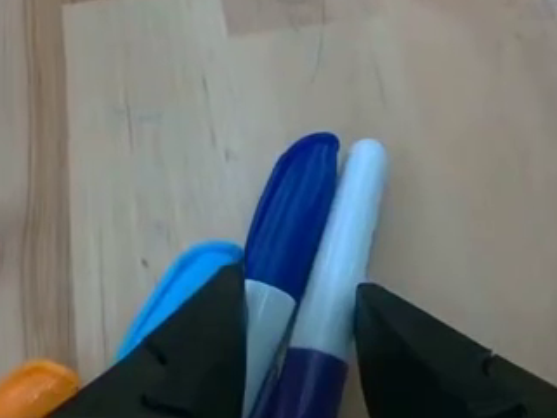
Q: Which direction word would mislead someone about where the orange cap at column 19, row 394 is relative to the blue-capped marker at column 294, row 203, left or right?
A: Right
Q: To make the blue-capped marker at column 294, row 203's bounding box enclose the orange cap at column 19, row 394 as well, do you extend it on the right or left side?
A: Left
